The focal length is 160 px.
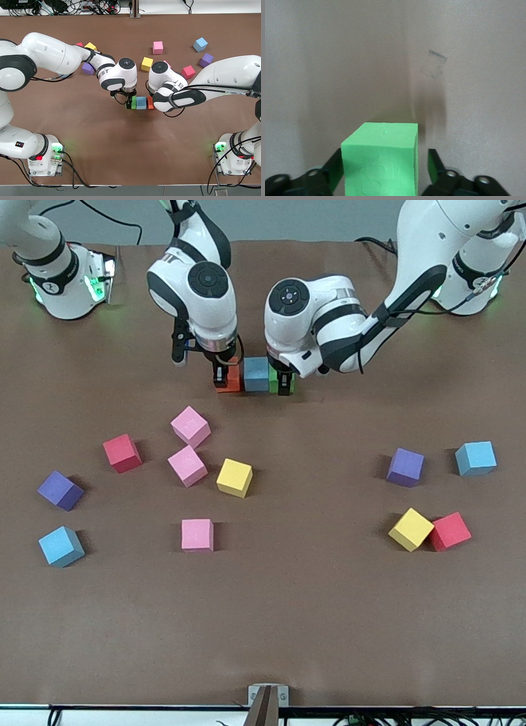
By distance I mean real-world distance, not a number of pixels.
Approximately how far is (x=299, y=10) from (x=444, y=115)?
19.6 cm

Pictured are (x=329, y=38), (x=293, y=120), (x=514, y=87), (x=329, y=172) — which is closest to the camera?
(x=329, y=172)

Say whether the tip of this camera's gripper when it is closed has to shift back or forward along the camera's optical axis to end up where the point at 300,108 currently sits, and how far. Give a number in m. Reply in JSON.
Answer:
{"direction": "forward", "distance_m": 0.030}

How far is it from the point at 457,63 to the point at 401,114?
0.077 meters

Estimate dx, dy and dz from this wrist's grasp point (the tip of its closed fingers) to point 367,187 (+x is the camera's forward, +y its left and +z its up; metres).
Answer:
(-0.041, 0.013, -0.006)

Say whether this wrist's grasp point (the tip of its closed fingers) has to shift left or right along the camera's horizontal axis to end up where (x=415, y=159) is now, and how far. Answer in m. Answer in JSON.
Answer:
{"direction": "right", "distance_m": 0.026}

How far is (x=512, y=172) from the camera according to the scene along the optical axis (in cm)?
16.3

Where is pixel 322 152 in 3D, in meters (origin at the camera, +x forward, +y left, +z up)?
(0.199, 0.093, -0.067)

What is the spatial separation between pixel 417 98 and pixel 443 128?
42mm

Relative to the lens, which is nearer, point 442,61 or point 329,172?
point 329,172

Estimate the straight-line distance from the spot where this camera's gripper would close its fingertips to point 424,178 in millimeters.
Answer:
54

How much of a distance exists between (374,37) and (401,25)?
30mm

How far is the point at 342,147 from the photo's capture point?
0.399 ft

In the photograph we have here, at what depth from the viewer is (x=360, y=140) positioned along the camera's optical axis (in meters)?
0.125

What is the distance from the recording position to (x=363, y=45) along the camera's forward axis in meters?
0.169

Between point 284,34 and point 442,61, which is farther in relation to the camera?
point 284,34

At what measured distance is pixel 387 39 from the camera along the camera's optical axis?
163 mm

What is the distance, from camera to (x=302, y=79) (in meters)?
0.187

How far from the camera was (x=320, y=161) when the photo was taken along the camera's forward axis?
0.663 feet

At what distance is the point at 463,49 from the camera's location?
15.3cm

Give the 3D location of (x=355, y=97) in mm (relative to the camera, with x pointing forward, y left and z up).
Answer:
(180, 48, 2)

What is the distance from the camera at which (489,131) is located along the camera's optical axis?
16.1 cm

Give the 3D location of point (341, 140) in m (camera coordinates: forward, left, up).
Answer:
(0.192, 0.068, -0.050)

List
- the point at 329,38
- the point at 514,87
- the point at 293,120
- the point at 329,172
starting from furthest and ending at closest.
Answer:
the point at 293,120 > the point at 329,38 > the point at 514,87 > the point at 329,172

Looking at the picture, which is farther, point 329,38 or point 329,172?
point 329,38

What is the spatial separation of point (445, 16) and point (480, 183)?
142 millimetres
